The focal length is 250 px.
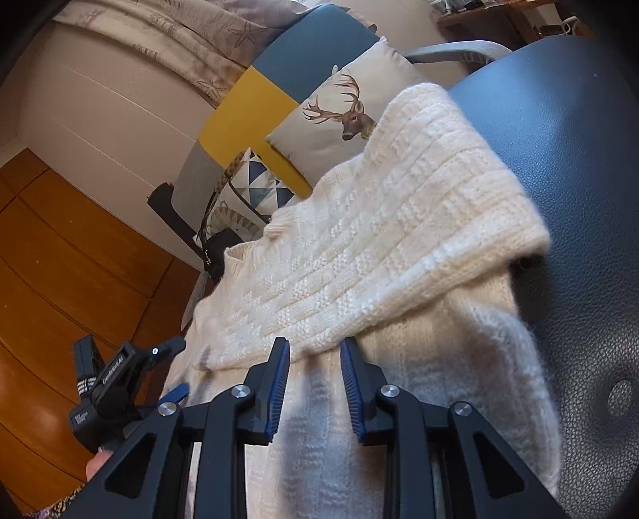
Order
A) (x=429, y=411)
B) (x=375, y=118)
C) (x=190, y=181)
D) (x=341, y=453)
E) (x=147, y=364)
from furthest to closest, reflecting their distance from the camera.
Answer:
(x=190, y=181) → (x=375, y=118) → (x=147, y=364) → (x=341, y=453) → (x=429, y=411)

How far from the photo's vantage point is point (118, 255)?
1.18 metres

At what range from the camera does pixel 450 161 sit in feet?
0.31

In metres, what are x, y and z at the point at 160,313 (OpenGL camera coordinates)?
(-0.925, -0.211, -1.252)

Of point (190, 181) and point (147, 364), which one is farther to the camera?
point (190, 181)

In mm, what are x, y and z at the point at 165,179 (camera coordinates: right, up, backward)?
(-841, 558, -1117)

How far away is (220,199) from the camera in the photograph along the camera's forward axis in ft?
2.73

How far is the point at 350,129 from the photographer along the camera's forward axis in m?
0.58

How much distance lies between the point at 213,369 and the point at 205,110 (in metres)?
1.17

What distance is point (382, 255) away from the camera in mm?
127

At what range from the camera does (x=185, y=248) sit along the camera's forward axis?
1.49 meters

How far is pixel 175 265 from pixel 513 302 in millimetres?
1762

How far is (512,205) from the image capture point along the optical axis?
0.07 metres

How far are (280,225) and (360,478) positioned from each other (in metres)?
0.28

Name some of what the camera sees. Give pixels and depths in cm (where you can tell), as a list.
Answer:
- folded sleeve (379, 240): 13.4 cm
- dark leather seat (578, 200)

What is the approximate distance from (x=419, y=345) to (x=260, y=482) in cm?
12.5

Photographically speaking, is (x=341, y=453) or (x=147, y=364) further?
(x=147, y=364)

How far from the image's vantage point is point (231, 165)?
788mm
